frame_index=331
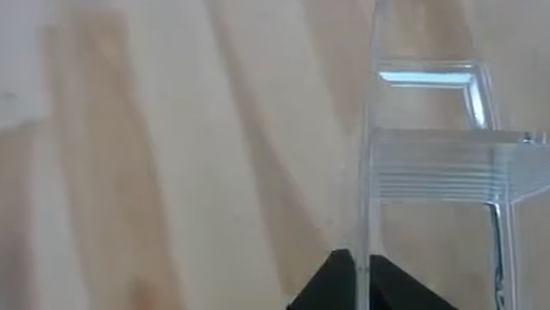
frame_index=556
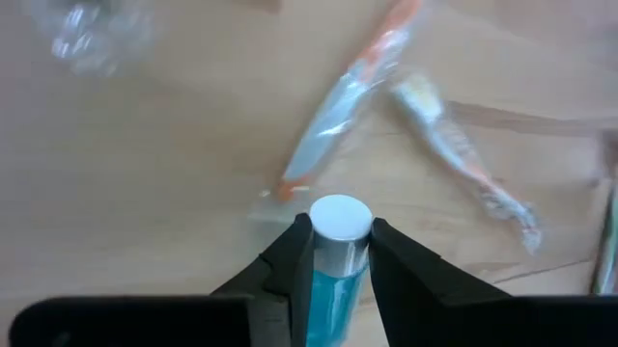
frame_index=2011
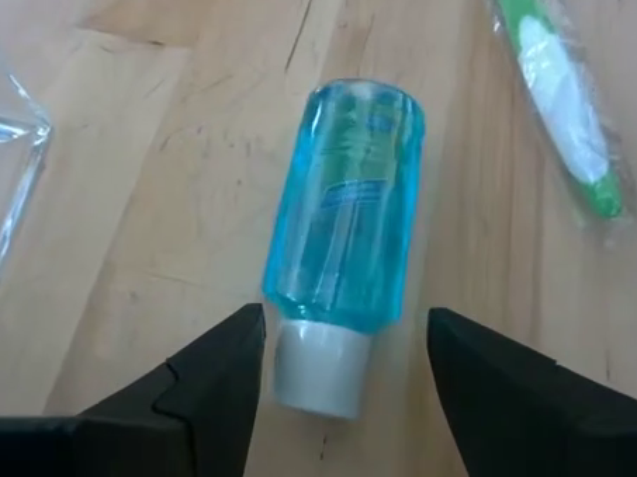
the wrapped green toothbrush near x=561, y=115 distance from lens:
138 millimeters
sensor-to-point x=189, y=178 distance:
139 millimeters
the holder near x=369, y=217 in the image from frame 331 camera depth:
206 millimeters
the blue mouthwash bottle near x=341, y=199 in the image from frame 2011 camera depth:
114 millimeters
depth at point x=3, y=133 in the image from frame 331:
235 millimeters
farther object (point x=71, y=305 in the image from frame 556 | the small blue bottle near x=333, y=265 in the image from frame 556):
the small blue bottle near x=333, y=265 in the image from frame 556
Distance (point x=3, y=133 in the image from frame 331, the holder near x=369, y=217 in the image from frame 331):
181 millimeters
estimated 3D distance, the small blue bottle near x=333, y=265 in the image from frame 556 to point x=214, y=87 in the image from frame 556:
78 millimeters
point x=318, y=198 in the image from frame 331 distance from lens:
213 millimeters
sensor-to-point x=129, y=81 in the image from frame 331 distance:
237 millimeters
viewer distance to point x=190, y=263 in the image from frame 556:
132 millimeters
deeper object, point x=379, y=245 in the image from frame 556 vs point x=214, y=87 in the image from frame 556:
point x=214, y=87 in the image from frame 556
